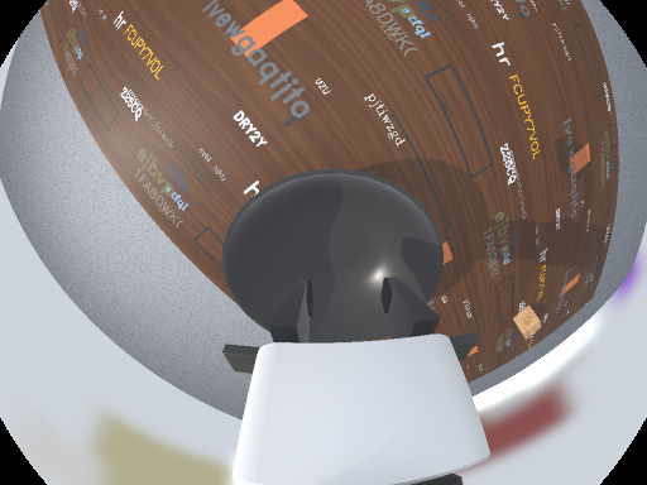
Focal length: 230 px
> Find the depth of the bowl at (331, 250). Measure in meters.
Close to 0.22 m.
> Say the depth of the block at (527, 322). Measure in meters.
The depth is 0.26 m.
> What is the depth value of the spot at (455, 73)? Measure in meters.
Around 0.13 m.
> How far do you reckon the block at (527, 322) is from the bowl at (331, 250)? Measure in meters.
I get 0.36 m.
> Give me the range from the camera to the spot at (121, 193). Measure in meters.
Looks like 1.13 m.
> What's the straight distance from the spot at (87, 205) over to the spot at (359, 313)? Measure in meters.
Straight line: 2.24 m.
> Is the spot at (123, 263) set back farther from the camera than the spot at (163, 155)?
yes
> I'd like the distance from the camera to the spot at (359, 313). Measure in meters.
Depth: 0.22 m.
